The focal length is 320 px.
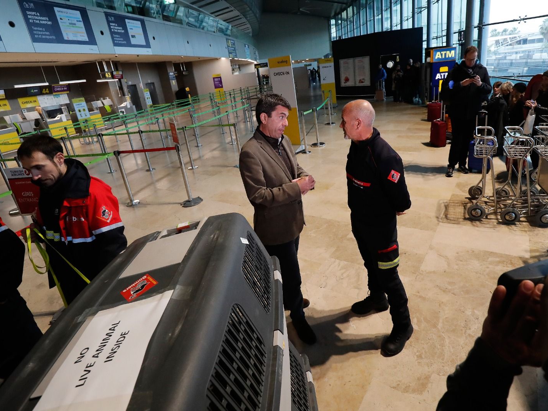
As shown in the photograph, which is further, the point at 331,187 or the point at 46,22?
the point at 46,22

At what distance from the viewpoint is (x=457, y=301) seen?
3.02 meters

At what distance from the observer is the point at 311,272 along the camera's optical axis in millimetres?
3691

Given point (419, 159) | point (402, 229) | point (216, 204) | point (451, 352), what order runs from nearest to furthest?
point (451, 352) < point (402, 229) < point (216, 204) < point (419, 159)

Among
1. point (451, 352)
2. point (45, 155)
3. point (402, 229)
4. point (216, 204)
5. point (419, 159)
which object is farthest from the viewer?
point (419, 159)

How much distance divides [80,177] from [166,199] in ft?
14.8

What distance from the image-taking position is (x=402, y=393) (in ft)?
7.43

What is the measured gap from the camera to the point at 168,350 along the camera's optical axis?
2.65 ft

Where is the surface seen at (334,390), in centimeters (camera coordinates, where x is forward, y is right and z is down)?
(234, 44, 136)

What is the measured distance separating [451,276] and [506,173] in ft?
12.4

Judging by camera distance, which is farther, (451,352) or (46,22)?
(46,22)

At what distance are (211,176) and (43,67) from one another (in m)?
14.2

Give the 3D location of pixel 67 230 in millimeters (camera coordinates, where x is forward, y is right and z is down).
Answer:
(2056, -1370, 167)

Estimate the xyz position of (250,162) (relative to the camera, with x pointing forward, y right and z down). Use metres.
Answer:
(2.34, -0.17, -0.32)

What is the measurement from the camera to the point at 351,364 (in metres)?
2.53

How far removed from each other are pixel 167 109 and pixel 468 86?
16037 mm

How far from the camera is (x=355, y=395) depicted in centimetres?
229

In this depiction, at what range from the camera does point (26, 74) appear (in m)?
14.7

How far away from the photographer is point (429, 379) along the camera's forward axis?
234cm

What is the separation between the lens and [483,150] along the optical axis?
446 cm

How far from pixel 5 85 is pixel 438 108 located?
17637 mm

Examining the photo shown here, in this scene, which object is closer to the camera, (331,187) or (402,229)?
(402,229)

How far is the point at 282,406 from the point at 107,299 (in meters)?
0.69
